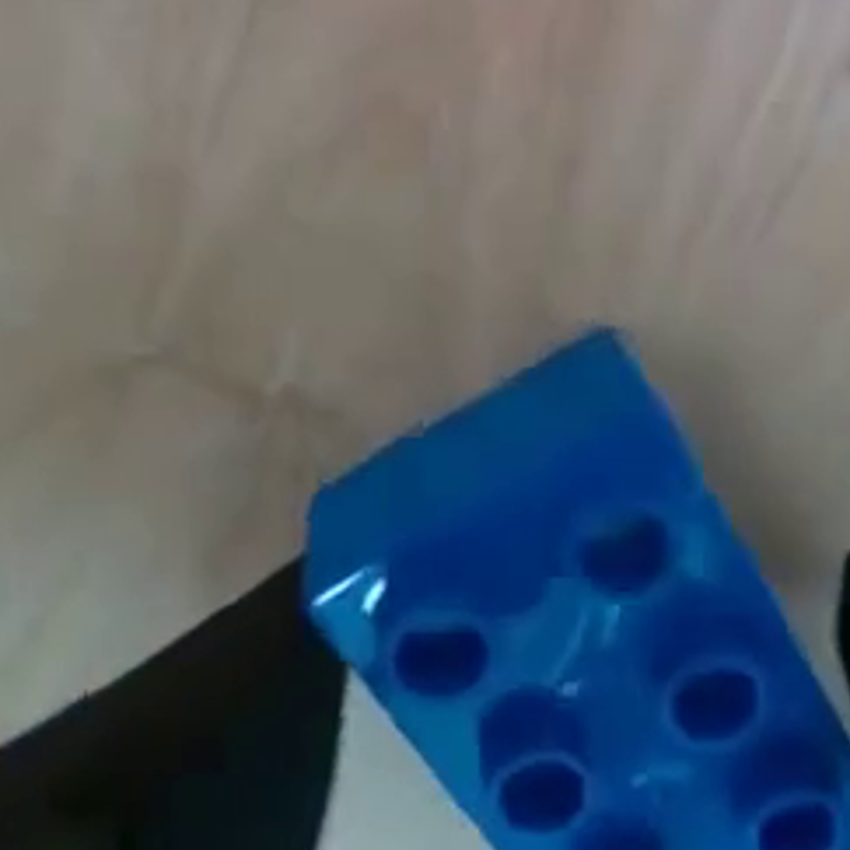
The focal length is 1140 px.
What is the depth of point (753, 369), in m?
0.102
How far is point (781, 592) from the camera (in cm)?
11.1
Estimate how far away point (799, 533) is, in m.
0.109
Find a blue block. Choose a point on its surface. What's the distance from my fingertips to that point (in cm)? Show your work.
Where the fingertips would meet: pixel (595, 596), depth ~ 10.9 cm
Blue block: pixel (543, 606), depth ~ 8.5 cm
Forward = object depth - fingertip depth = 8.5 - 10.9 = -2.4 cm
Right of the fingertips ~ -0.6 cm
Down from the fingertips ~ -0.3 cm
Straight-line distance = sqrt(forward**2 + right**2 + down**2) = sqrt((-2.4)**2 + (-0.6)**2 + (-0.3)**2) = 2.5 cm
